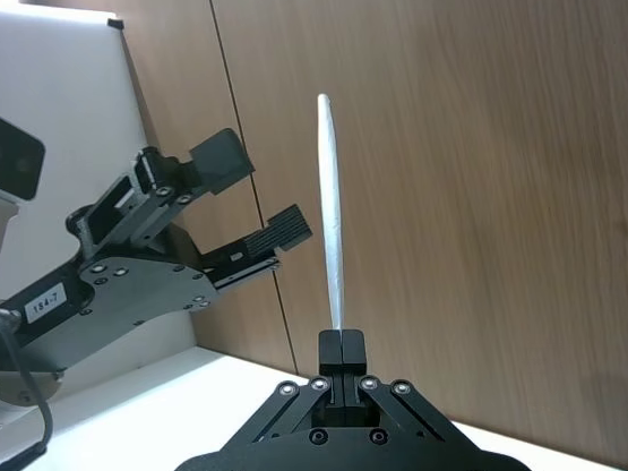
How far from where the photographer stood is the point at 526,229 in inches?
12.66

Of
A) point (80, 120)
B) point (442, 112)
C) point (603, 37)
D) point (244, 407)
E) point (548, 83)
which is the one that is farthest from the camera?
point (80, 120)

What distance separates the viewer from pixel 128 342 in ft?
2.628

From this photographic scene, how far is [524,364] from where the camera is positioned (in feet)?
1.140

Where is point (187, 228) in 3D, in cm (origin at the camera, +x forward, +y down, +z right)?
(78.7, -1.3, -22.4)

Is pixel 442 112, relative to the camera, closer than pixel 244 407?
Yes

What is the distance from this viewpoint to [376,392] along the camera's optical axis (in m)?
0.144

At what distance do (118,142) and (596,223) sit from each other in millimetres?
767

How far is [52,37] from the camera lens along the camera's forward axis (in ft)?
2.455

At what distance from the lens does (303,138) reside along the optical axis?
1.610 feet

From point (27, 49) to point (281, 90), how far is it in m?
0.505

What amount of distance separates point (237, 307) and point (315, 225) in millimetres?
267

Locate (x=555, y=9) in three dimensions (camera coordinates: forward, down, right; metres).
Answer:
(0.278, -0.140, 0.150)

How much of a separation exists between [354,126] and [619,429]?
31.9cm

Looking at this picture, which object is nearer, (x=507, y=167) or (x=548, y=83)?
(x=548, y=83)

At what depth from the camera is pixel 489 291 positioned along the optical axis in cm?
35.6

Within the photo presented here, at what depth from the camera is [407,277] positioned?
0.418m
